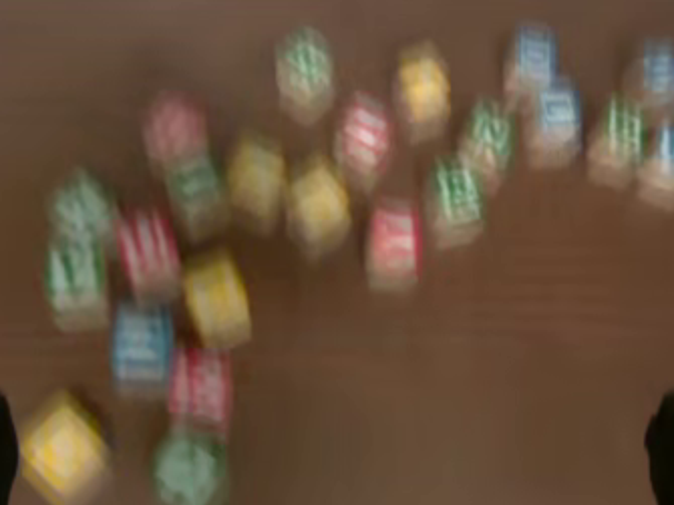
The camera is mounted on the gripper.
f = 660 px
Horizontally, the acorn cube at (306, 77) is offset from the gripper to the left.
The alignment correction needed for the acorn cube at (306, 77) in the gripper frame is 1 centimetre to the left and 5 centimetres down.
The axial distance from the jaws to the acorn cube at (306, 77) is 38 centimetres.
